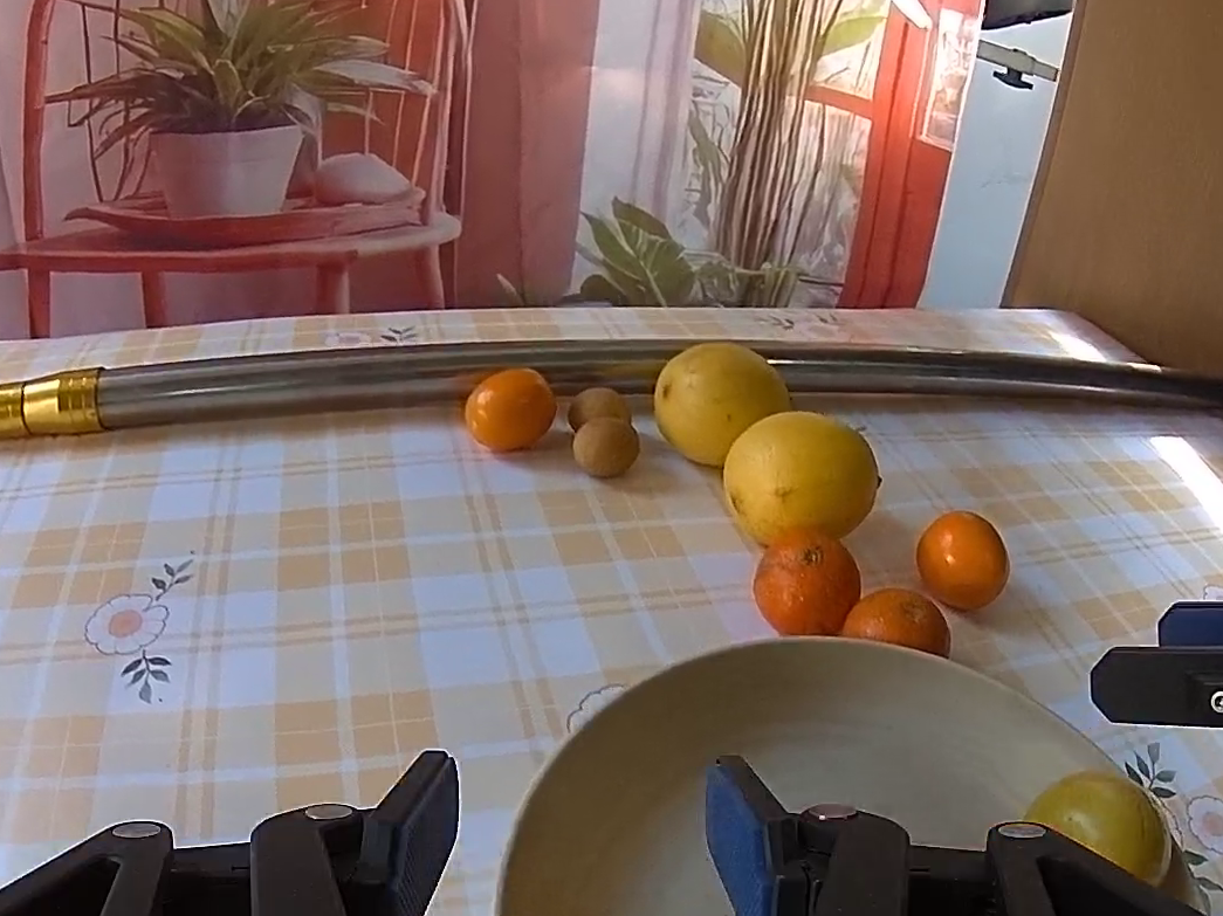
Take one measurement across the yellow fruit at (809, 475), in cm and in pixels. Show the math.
Actual size ~ 6.2 cm
Edges: (723, 482), (878, 470)
Apparent size = sqrt((878 - 723)**2 + (482 - 470)**2) = 155 px
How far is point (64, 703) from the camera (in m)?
0.248
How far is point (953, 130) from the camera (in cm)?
76.7
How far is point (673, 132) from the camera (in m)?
0.750
